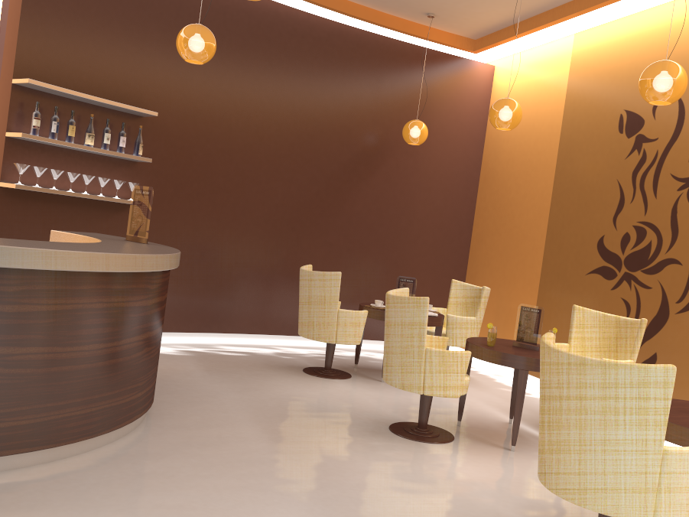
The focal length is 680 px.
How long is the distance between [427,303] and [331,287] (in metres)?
1.78

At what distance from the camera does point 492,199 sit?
851 cm

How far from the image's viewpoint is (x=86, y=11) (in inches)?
241

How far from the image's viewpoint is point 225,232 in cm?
739

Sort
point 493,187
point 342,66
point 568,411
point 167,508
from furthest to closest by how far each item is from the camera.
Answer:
point 493,187
point 342,66
point 167,508
point 568,411

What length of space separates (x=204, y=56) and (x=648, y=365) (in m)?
3.79

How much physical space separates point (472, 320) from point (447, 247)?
1817 millimetres

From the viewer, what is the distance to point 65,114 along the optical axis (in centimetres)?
608

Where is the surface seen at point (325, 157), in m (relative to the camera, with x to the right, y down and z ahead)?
(-0.22, -1.19, 7.95)

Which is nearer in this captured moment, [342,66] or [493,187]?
[342,66]

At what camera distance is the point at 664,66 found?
4356mm

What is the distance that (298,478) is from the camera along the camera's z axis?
12.2ft

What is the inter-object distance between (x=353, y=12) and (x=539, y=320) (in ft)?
14.4

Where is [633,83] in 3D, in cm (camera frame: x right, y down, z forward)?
(278, -168, 649)

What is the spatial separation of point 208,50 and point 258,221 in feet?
9.19

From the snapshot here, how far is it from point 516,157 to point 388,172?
1.56m

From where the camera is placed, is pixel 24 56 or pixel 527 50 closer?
pixel 24 56

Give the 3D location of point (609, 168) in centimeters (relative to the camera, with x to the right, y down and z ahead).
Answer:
(262, -89, 666)

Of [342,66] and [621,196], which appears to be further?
[342,66]

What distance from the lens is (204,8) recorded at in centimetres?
695

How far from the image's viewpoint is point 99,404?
12.1 ft

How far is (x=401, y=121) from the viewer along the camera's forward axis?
27.4ft

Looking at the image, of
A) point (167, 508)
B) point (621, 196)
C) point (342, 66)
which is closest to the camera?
point (167, 508)
